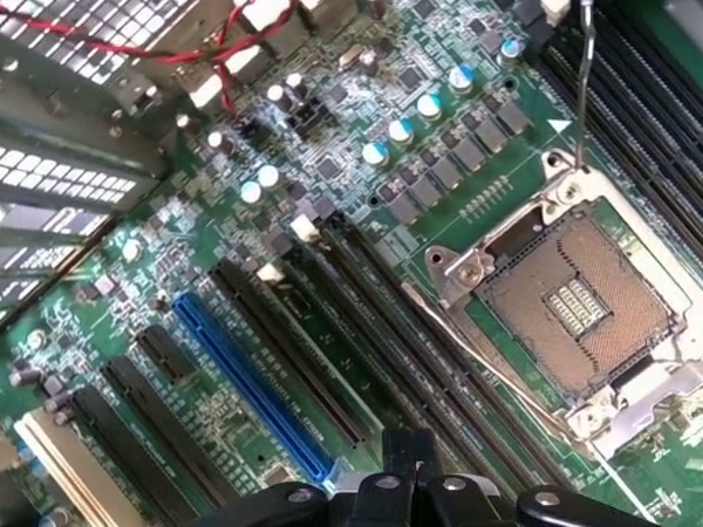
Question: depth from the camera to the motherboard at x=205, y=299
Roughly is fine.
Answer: 0.22m

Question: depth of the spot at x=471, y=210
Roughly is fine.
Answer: 0.20m

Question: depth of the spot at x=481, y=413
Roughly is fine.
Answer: 0.20m

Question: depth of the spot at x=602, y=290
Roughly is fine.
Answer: 0.20m

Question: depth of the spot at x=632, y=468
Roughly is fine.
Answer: 0.20m

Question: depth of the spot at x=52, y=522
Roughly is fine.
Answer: 0.22m

